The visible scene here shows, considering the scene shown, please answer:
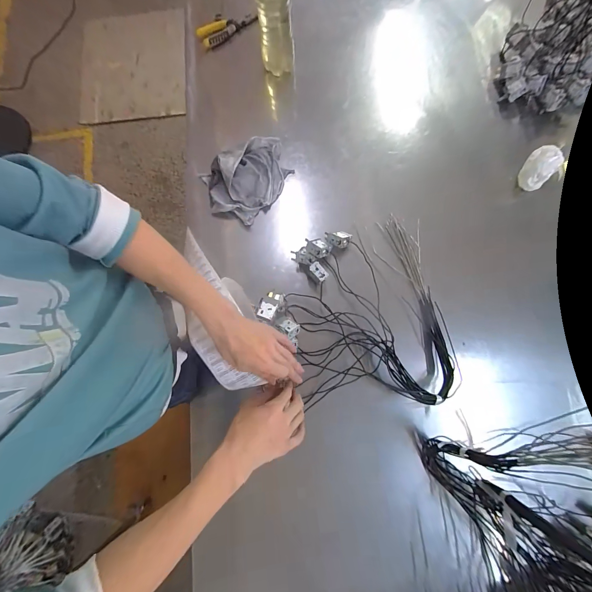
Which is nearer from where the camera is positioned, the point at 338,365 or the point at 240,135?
the point at 338,365

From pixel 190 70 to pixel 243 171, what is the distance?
0.443 meters

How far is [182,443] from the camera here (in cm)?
133.0

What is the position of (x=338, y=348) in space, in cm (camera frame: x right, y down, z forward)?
(8.5, 10.7, 57.2)

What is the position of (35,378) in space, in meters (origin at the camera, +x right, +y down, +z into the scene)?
(-0.199, 0.063, 0.217)

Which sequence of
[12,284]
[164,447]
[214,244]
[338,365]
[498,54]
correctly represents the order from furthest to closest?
[164,447]
[498,54]
[214,244]
[338,365]
[12,284]

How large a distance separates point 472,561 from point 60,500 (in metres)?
1.496

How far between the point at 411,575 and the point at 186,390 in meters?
0.549

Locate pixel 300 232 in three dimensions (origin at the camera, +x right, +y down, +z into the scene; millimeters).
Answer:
(10, -148, 659)

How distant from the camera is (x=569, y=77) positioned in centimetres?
68.3

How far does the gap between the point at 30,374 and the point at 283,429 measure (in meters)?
0.337

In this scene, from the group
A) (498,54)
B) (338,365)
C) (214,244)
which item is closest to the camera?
(338,365)

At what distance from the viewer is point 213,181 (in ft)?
2.235

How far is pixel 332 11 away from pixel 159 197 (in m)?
1.147

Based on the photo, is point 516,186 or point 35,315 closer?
point 35,315

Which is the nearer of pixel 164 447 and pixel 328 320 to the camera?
pixel 328 320

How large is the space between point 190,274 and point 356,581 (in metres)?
0.685

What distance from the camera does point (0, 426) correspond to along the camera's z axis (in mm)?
194

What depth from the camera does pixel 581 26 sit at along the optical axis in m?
0.659

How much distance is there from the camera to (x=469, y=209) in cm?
74.7

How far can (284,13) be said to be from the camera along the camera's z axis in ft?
2.075

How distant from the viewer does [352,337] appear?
57.4 cm

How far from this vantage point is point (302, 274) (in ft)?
2.054
